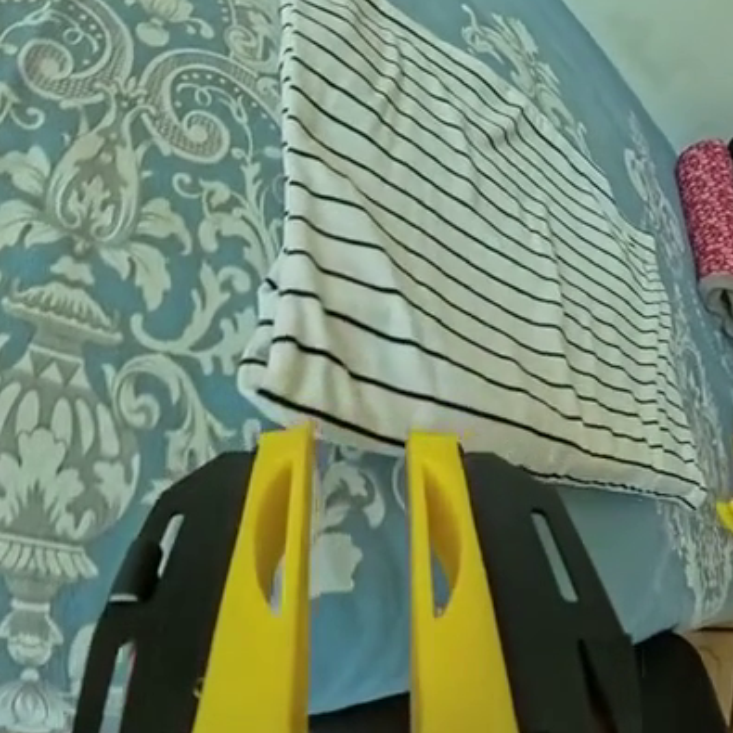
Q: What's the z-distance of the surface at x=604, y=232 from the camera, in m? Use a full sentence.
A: The distance between the lens and the surface at x=604, y=232 is 0.626 m.
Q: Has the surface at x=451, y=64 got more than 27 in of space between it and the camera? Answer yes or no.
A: no
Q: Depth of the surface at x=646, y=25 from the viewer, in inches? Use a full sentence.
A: Measured from the camera, the surface at x=646, y=25 is 37.3 in away.
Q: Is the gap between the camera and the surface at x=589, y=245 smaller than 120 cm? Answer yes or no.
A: yes
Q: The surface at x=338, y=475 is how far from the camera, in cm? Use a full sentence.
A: The estimated depth of the surface at x=338, y=475 from the camera is 27.2 cm.
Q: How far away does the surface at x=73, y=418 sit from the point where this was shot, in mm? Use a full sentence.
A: From where the picture was taken, the surface at x=73, y=418 is about 196 mm away.
